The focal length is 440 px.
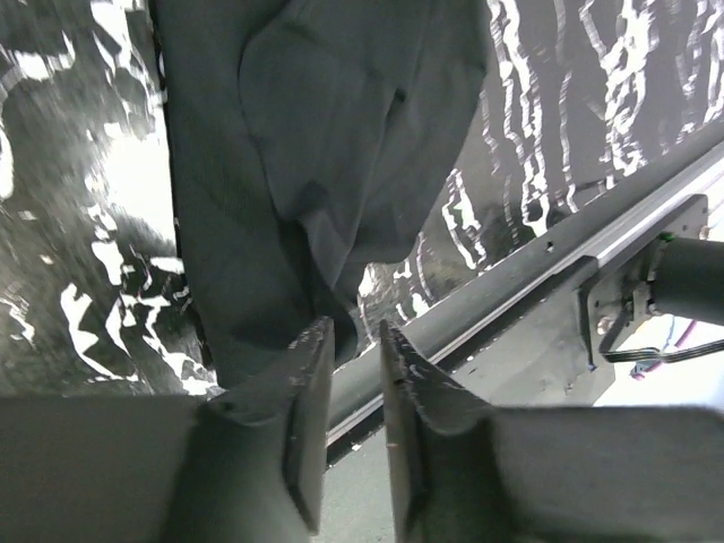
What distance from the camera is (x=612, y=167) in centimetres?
31.4

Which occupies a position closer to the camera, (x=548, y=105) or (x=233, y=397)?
(x=233, y=397)

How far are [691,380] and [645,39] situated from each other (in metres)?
0.35

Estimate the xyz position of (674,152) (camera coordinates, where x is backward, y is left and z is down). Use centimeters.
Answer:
(-37.8, -27.0, -10.7)

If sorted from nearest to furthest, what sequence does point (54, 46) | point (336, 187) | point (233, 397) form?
point (233, 397)
point (54, 46)
point (336, 187)

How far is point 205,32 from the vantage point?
0.15 metres

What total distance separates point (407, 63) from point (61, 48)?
0.438 feet

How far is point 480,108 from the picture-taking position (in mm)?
231

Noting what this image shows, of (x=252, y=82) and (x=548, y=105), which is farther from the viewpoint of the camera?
(x=548, y=105)

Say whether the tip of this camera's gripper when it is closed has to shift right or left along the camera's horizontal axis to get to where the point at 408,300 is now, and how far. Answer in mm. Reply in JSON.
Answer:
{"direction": "right", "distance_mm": 25}

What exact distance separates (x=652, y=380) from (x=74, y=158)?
0.47m

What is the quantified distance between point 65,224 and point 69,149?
0.077 ft

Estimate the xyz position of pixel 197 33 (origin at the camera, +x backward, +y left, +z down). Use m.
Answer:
(-0.150, 0.057, -0.083)

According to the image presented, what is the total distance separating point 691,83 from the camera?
35.9 cm

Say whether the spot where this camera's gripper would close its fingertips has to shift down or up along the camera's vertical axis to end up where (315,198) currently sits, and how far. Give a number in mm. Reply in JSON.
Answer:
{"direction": "up", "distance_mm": 52}

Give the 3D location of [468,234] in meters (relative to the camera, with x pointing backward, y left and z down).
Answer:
(-0.243, -0.058, -0.023)

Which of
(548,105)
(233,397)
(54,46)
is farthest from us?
(548,105)

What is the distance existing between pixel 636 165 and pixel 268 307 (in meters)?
0.30

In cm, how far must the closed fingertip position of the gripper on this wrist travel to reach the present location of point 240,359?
5.2

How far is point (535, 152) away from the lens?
262 mm

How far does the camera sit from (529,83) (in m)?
0.25

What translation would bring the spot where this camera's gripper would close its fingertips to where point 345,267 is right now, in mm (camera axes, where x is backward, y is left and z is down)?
(-50, 6, -23)

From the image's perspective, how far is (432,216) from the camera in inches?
8.87

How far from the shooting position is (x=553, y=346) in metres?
0.30

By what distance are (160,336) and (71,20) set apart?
104mm

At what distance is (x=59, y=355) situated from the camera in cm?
14.4

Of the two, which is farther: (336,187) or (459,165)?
(459,165)
